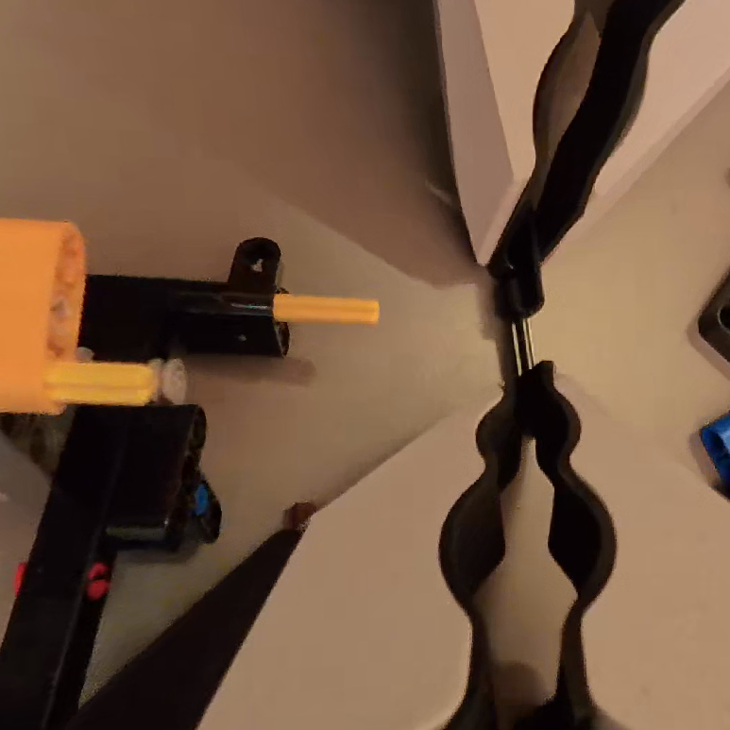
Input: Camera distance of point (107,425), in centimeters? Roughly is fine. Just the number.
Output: 12
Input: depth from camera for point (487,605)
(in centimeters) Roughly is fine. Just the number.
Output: 14
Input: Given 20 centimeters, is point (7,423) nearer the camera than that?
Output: Yes.
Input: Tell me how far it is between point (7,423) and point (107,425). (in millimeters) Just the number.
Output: 15
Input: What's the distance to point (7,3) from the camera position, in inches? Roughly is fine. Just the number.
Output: 6
